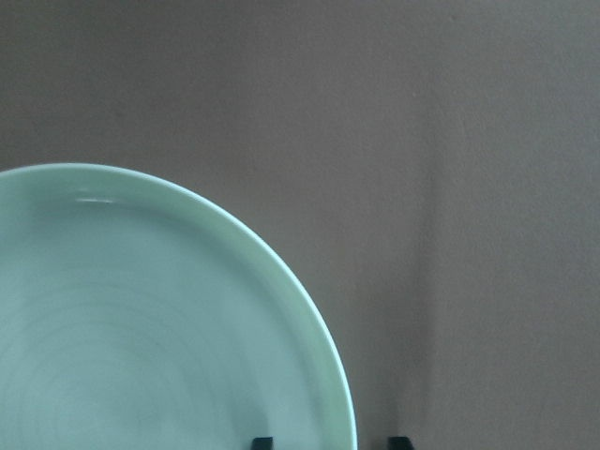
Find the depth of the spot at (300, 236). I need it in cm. 15.6 centimeters.
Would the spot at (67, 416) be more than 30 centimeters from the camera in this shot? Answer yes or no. No.
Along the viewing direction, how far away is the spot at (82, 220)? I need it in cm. 15.4 centimeters.
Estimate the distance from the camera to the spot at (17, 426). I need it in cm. 15.7 centimeters.
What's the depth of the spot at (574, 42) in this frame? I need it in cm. 15.2 centimeters.
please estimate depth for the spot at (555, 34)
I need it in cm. 15.2 centimeters.
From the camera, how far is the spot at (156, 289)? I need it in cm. 15.5 centimeters.
